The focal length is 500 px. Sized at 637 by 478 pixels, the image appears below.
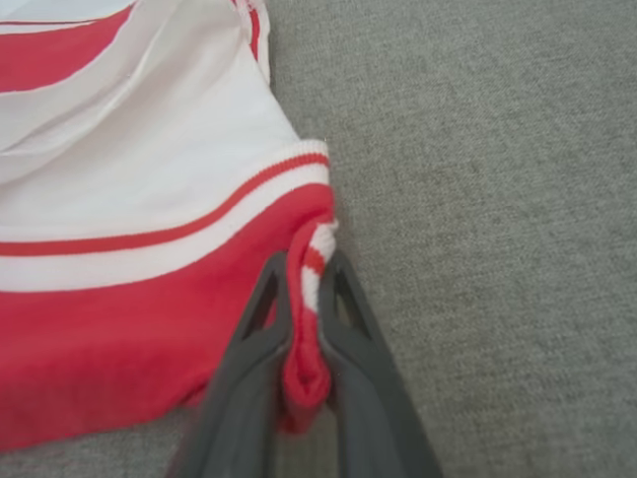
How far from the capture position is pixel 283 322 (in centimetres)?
8.2

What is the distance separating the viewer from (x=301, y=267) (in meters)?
0.093

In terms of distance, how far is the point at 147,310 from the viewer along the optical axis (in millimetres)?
117

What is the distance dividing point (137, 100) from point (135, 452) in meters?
0.107

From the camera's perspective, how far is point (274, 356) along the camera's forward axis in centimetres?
7.6

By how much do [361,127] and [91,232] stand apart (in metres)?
0.080

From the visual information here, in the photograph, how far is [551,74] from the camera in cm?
14.3

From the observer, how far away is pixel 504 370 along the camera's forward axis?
3.78 inches

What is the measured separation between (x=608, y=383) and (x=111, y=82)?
0.530 ft

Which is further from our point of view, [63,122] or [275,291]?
[63,122]

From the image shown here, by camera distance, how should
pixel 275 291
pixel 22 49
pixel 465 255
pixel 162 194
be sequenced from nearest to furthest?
pixel 275 291 → pixel 465 255 → pixel 162 194 → pixel 22 49

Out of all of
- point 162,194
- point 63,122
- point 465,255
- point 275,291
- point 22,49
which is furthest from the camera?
point 22,49

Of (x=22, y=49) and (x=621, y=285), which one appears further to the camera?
(x=22, y=49)

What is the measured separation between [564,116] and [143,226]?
115mm

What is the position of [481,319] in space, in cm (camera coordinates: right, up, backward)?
(3.4, -1.7, -10.3)

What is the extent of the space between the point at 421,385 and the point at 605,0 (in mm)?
143

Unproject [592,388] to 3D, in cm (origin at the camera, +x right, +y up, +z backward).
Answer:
(5.1, -2.8, -9.1)

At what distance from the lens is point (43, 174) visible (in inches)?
6.04

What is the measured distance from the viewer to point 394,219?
0.404 ft

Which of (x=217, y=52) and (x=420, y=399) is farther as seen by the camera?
(x=217, y=52)

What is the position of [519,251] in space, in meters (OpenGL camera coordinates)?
(0.045, -0.003, -0.111)

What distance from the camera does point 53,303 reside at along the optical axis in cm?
12.4
